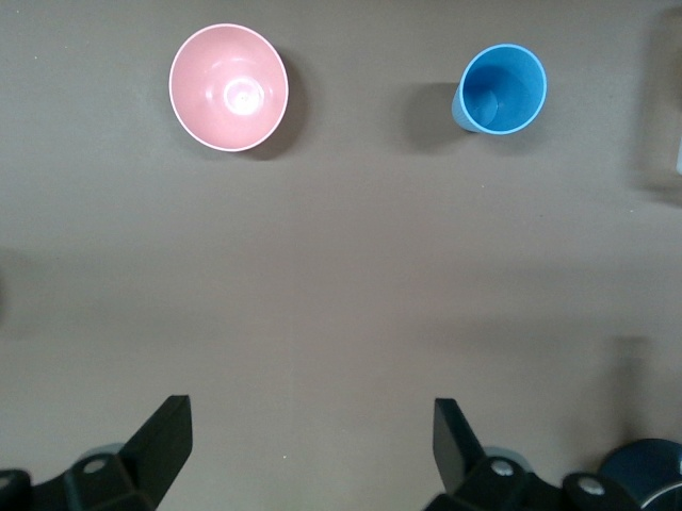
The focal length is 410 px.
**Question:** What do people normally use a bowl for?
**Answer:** A bowl is normally used for holding or serving food.

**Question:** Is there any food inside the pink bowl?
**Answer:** No, the pink bowl is empty.

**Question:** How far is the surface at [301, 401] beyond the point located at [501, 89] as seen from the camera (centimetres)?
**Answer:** 11.5

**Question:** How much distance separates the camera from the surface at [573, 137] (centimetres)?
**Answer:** 49.8

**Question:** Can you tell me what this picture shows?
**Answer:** It looks down on a plain grey surface with a pink bowl and a light blue cup near the top, and black gripper parts along the bottom edge.

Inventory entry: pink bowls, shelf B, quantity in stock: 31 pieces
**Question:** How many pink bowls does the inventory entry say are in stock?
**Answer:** 31 pieces

